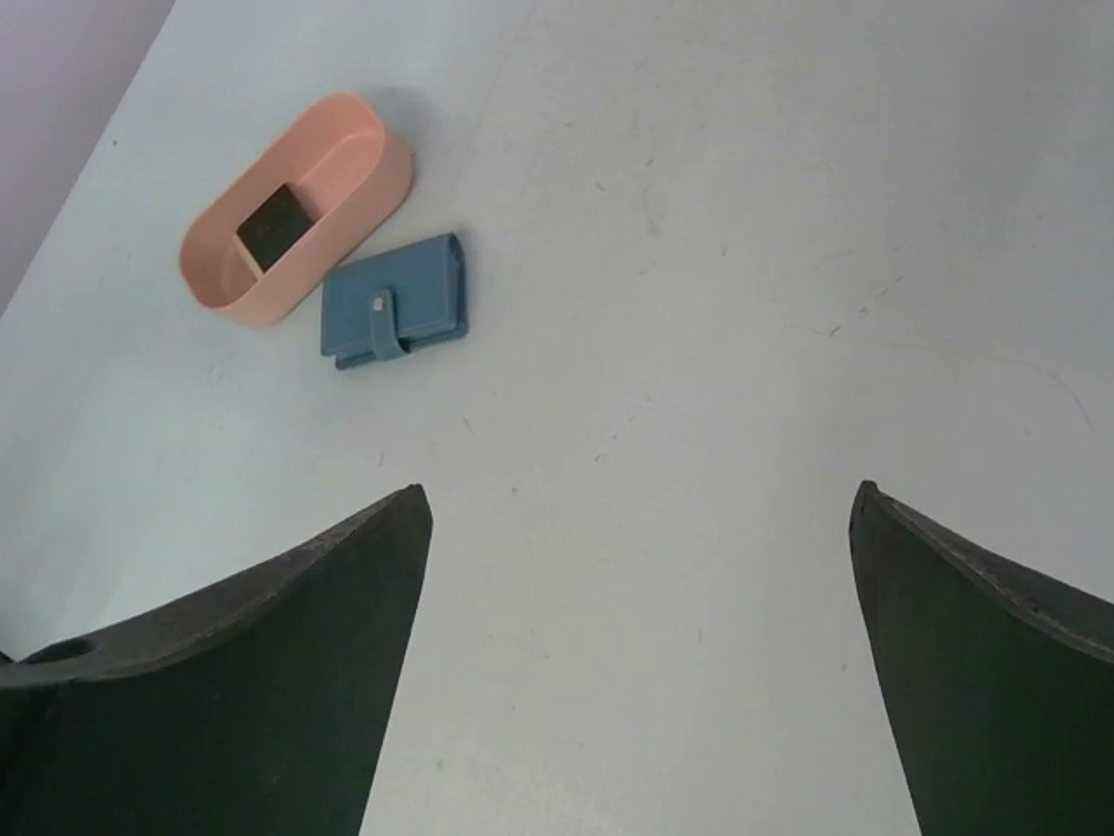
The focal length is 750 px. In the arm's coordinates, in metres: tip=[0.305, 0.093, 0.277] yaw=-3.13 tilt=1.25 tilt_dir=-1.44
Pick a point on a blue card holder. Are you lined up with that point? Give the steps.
Blue card holder: pixel (390, 295)
Where the gripper would land if lowered straight down: (806, 611)
Error right in the image ≈ -0.262 m
Error up in the image ≈ 0.215 m
Image right, in the arm's axes = (cos(yaw), sin(yaw)) = (cos(-3.13), sin(-3.13)) = (-1.000, -0.012)
Image up, in the arm's axes = (-sin(yaw), cos(yaw)) = (0.012, -1.000)
Move = error right * image right + error up * image up = -0.262 * (-1.000, -0.012) + 0.215 * (0.012, -1.000) = (0.265, -0.212) m
New position = tip + move = (0.305, 0.093) + (0.265, -0.212) = (0.570, -0.119) m
Distance to move = sqrt(0.265^2 + (-0.212)^2) = 0.339 m
Lined up (within 0.02 m)? 0.339 >= 0.02, so no
